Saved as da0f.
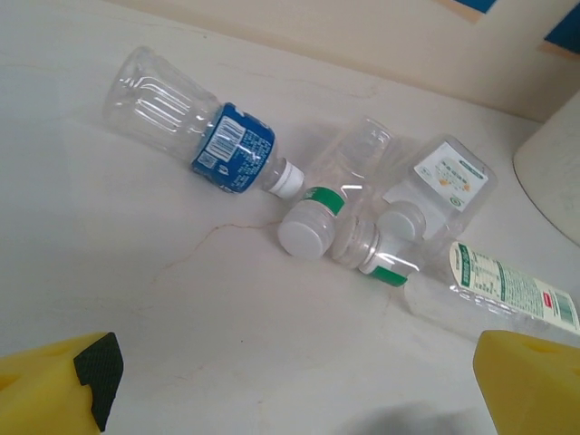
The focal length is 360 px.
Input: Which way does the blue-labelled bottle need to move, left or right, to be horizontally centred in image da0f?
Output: right
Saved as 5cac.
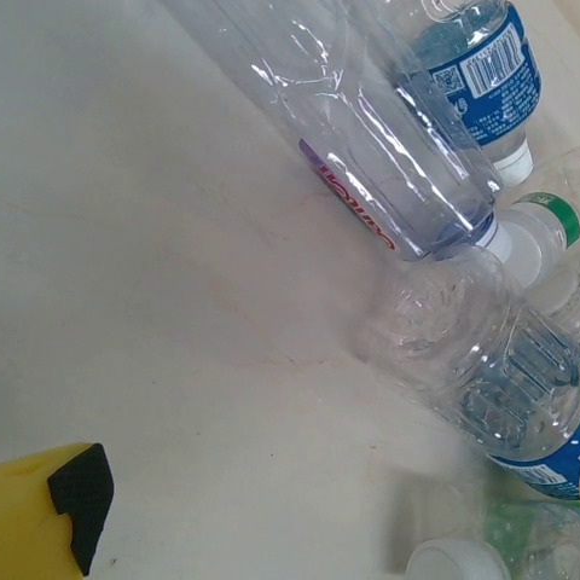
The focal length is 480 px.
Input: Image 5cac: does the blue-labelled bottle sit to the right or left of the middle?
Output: right
